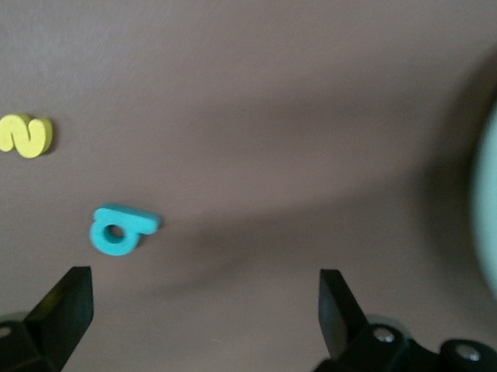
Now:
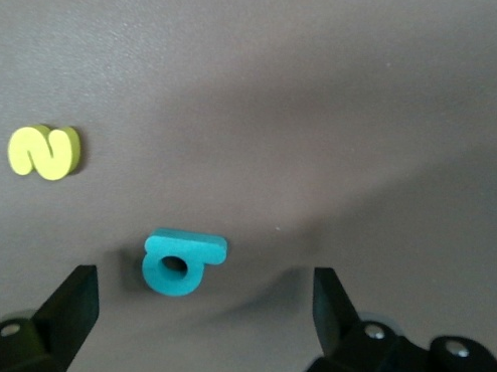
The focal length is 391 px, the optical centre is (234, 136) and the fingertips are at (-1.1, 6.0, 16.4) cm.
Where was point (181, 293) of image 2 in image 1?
[119, 253]
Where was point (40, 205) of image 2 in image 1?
[16, 176]
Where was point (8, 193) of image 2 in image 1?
out of view
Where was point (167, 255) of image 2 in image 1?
[110, 224]
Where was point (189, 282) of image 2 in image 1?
[126, 245]
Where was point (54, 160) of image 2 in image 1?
[31, 142]
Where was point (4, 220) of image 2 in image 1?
out of view
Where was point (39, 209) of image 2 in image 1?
[15, 179]
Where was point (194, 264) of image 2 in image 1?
[131, 233]
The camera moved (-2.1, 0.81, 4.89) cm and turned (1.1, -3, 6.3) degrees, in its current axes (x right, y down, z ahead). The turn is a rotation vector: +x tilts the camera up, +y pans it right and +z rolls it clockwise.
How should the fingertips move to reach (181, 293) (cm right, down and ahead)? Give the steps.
In image 1: (119, 253)
Lens distortion: small
Corrected for the turn = (119, 253) rotated by (-1.1, 3, -6.3) degrees = (154, 270)
Parallax in x = 154 − 181 = -27 px
Pixels from centre = 154 − 234 = -80 px
Depth = (focal length × move right − pixels from centre × move ahead) / parallax = (391 × (-2.1) − (-80) × 4.89) / (-27) = (-821.1 − (-391.2)) / (-27) = -429.9 / (-27) = 15.9 cm
Right of the camera = (x − centre x) × depth / focal length = (181 − 234) × 15.9 / 391 = -2.2 cm
Down from the camera = (y − centre y) × depth / focal length = (293 − 136) × 15.9 / 391 = 6.4 cm
From the fingertips = (right, down, depth) − fingertips = (-2.2, 6.4, 15.9) − (-1.1, 6.0, 16.4) = (-1.1, 0.4, -0.5) cm
If I closed now, would that point be between the fingertips? yes
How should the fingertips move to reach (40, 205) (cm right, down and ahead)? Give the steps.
In image 1: (16, 176)
Lens distortion: small
Corrected for the turn = (16, 176) rotated by (-1.1, 3, -6.3) degrees = (47, 204)
Parallax in x = 47 − 40 = 7 px, too small to triangulate
Depth ≈ 15.9 cm
Right of the camera = (x − centre x) × depth / focal length = (40 − 234) × 15.9 / 391 = -7.9 cm
Down from the camera = (y − centre y) × depth / focal length = (205 − 136) × 15.9 / 391 = 2.8 cm
From the fingertips = (right, down, depth) − fingertips = (-7.9, 2.8, 15.9) − (-1.1, 6.0, 16.4) = (-6.8, -3.2, -0.5) cm
If I closed now, would that point be between the fingertips? no
